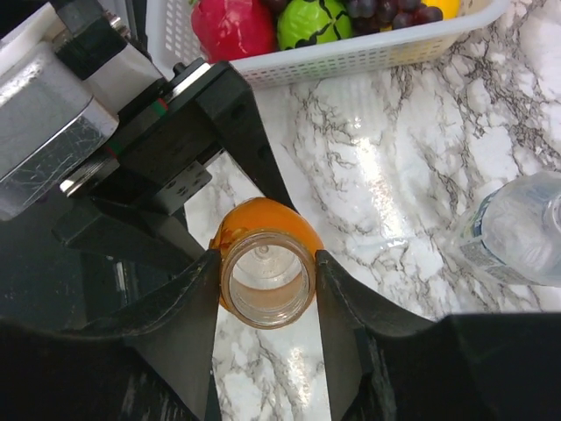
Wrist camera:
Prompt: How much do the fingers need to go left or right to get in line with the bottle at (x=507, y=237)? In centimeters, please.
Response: Roughly 14.4 cm to the right for the bottle at (x=507, y=237).

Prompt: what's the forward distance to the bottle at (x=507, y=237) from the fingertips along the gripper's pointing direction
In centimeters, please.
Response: That'd be 4.1 cm.

